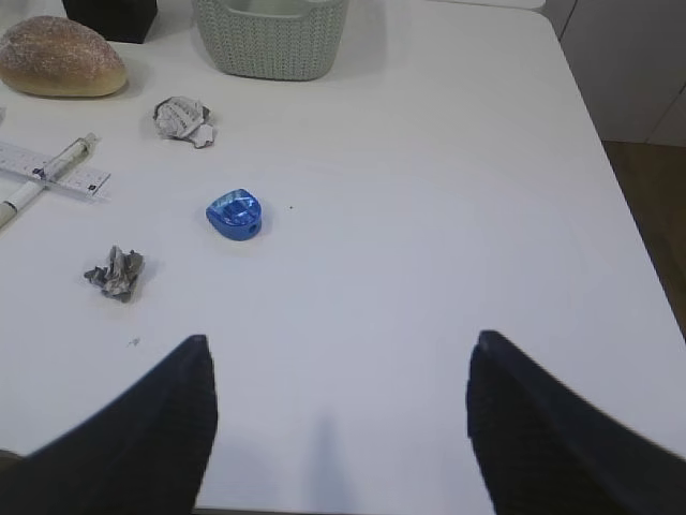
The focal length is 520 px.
Question: Of the surface at (472, 140) and the surface at (430, 323), is the latter farther from the camera? (Y/N)
Answer: N

Question: which is nearer, the surface at (165, 56) or the surface at (367, 393)
Answer: The surface at (367, 393)

Question: Which is nearer to the camera, would you say: the surface at (631, 40) or the surface at (452, 222)?
Answer: The surface at (452, 222)

